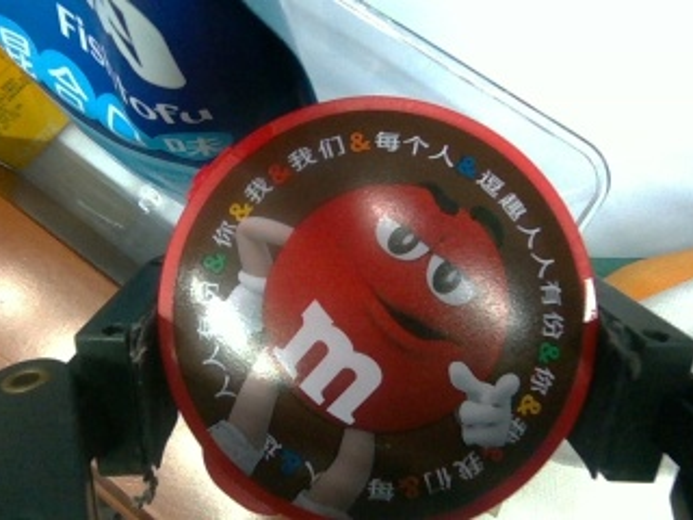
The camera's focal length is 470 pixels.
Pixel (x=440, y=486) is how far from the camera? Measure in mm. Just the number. 77
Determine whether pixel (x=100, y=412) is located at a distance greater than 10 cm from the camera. No.
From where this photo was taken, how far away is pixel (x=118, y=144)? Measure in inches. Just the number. 4.3
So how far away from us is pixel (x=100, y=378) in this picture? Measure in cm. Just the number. 6.7
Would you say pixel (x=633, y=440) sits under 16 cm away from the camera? Yes.
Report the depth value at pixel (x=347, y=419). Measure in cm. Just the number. 7.9
